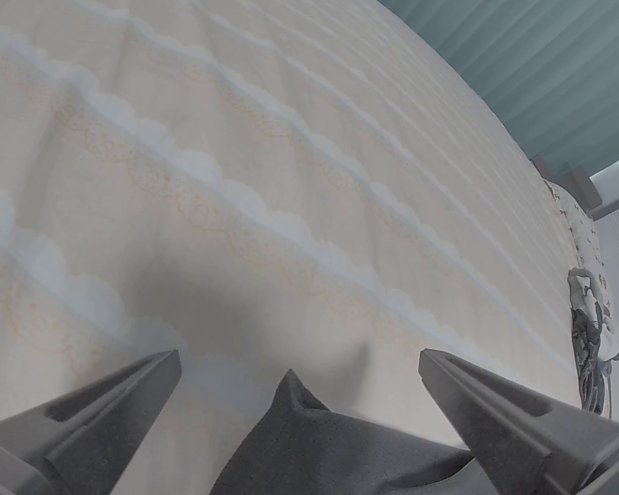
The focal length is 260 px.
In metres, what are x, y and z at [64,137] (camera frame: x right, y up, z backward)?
(-0.116, 0.050, -0.086)

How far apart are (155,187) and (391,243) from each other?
0.15 meters

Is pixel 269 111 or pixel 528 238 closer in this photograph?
pixel 269 111

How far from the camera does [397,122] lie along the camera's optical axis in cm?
26.3

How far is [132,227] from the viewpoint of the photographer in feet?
0.32

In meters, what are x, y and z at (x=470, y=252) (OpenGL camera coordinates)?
(0.165, -0.007, -0.244)

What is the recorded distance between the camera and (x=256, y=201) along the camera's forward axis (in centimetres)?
13.3

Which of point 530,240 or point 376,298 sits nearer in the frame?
point 376,298

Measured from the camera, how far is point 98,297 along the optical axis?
0.265ft

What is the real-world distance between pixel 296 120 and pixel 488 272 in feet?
0.82

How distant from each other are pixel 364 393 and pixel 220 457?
0.252 ft

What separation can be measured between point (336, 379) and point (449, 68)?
41.91 inches

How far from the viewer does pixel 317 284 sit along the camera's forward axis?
135mm

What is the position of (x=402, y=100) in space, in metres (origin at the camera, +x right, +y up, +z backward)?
(0.124, 0.192, -0.303)

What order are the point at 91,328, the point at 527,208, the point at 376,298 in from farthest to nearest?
1. the point at 527,208
2. the point at 376,298
3. the point at 91,328

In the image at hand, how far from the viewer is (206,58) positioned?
0.15 metres

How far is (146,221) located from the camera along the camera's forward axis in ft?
0.33

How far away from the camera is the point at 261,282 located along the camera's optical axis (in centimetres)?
12.0

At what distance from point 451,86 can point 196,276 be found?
764 millimetres

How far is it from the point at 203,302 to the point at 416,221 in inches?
6.86

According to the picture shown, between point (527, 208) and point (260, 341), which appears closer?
point (260, 341)

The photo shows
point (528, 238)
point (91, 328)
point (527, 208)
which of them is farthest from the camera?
point (527, 208)

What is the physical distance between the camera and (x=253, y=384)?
0.332 ft
